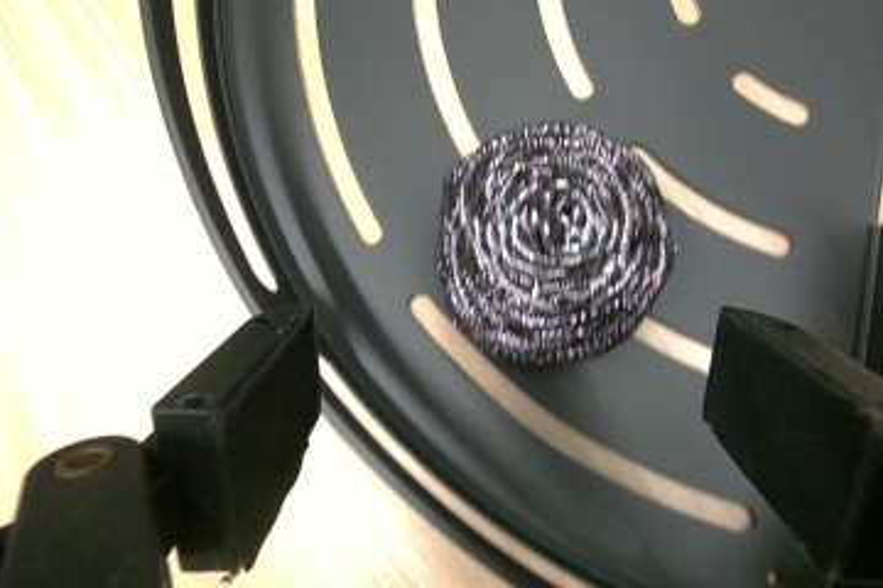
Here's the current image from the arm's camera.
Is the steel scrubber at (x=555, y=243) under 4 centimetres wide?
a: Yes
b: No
b: No
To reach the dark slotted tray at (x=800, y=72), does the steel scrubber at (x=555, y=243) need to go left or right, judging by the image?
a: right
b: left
a: right
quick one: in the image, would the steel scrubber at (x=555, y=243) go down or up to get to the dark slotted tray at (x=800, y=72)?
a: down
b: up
b: up
